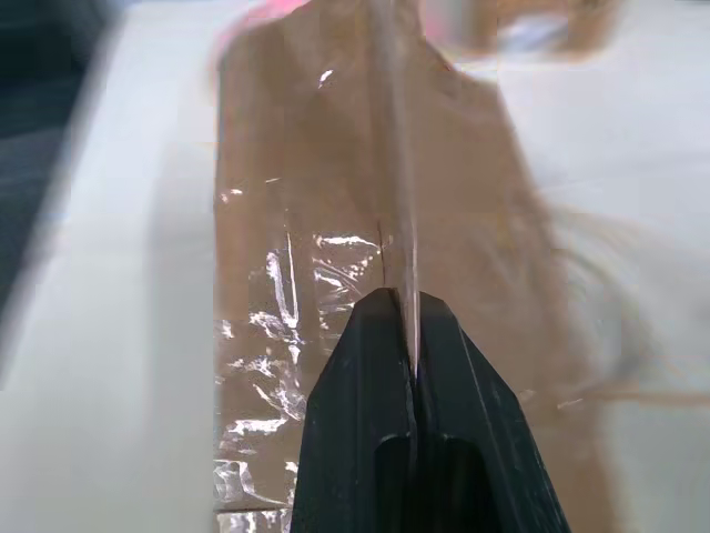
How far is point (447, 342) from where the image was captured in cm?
7.2

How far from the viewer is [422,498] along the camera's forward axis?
6.1 centimetres

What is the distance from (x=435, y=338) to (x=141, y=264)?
26.2 centimetres

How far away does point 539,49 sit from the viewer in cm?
40.2

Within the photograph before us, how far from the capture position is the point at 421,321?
76 mm

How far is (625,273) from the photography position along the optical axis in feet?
0.817

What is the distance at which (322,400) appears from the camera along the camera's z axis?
64 mm

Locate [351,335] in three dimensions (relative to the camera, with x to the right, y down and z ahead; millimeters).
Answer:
(-1, 11, 73)

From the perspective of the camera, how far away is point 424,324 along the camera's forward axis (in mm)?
75

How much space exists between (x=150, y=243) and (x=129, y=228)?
0.030 metres

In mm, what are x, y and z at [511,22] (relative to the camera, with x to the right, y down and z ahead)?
(140, -219, 384)

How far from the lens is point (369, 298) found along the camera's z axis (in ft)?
0.275

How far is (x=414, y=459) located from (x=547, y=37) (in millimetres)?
442

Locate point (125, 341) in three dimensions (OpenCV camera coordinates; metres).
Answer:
(-0.130, 0.042, 0.246)

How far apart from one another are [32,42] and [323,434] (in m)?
1.076

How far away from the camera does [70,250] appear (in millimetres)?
304
